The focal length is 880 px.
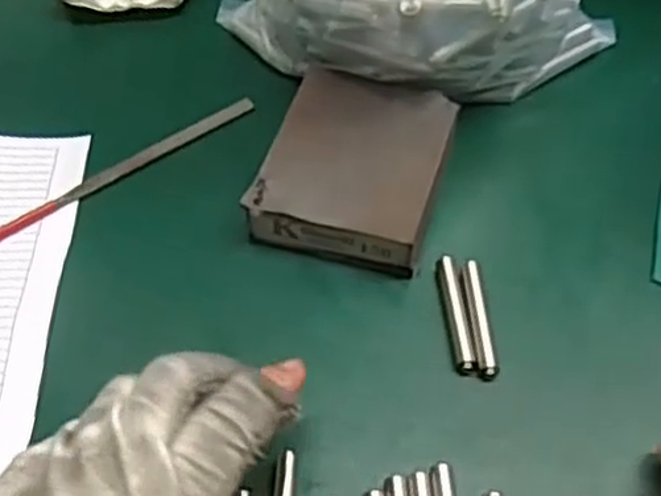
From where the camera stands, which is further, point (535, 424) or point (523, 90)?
point (523, 90)

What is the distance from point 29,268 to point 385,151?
155mm

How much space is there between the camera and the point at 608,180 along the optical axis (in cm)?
38.5

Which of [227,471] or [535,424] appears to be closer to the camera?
[227,471]

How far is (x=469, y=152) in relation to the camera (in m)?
0.401

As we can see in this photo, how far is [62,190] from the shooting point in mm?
387

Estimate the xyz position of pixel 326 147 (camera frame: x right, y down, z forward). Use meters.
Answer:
(-0.002, -0.042, 0.364)

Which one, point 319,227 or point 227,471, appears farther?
point 319,227

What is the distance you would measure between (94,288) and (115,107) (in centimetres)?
10.3

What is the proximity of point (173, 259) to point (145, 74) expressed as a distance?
0.115m

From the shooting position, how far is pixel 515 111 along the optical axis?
423 millimetres

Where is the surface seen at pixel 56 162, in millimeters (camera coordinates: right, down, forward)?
(-124, -38, 396)

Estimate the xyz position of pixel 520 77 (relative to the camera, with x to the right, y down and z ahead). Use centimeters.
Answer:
(8.5, -7.7, 39.8)

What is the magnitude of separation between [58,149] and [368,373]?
181mm

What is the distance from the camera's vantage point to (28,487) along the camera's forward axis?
0.260m

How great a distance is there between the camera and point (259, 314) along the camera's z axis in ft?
1.140

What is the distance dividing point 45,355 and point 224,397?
10.9cm

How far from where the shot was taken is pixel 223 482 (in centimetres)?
24.8

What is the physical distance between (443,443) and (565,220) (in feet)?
0.385

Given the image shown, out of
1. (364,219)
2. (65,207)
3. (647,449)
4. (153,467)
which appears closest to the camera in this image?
(153,467)

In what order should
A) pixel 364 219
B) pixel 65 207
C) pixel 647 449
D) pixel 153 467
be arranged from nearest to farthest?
pixel 153 467 < pixel 647 449 < pixel 364 219 < pixel 65 207

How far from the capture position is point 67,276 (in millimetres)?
359

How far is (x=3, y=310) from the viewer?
348 mm
